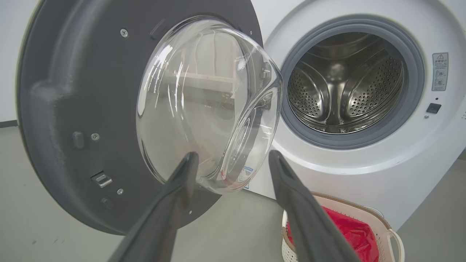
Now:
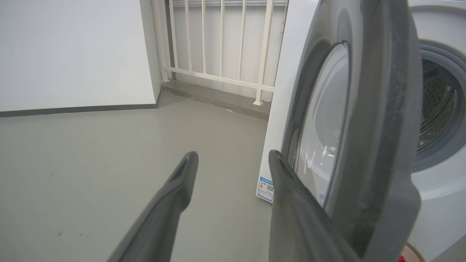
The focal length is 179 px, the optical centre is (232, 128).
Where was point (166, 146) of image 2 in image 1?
hidden
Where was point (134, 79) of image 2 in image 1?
hidden
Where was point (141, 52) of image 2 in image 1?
hidden
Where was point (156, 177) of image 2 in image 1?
hidden
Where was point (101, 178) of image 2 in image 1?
hidden
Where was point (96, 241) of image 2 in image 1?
[74, 244]
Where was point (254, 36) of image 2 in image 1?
hidden
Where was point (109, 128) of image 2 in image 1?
hidden
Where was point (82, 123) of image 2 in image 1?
hidden
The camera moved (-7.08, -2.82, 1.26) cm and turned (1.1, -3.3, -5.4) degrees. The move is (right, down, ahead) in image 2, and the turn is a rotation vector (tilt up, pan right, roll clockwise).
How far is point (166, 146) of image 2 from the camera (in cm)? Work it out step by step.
In image 1: hidden, so can't triangulate
Estimated depth ≈ 103.3 cm
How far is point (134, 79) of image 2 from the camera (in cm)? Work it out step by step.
In image 1: hidden, so can't triangulate
Estimated depth ≈ 139.2 cm
